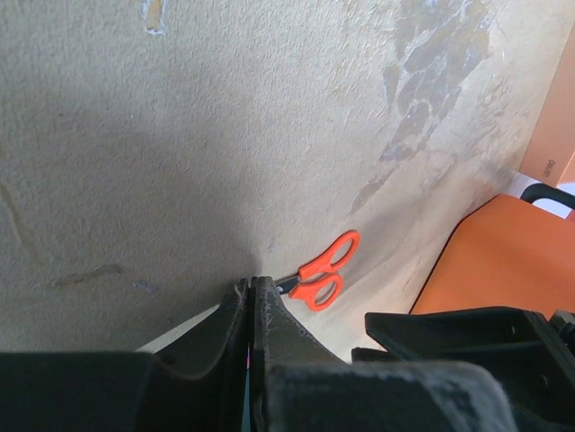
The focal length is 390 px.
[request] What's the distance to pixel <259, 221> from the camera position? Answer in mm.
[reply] 137 mm.
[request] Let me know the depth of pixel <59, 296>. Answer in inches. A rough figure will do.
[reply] Around 4 in.
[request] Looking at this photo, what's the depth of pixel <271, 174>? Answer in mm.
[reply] Depth: 128 mm.
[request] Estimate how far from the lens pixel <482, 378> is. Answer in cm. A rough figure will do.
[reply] 3 cm from the camera.
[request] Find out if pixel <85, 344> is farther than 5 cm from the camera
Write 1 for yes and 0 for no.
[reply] 1
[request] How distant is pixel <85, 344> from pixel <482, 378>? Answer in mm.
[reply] I get 105 mm.
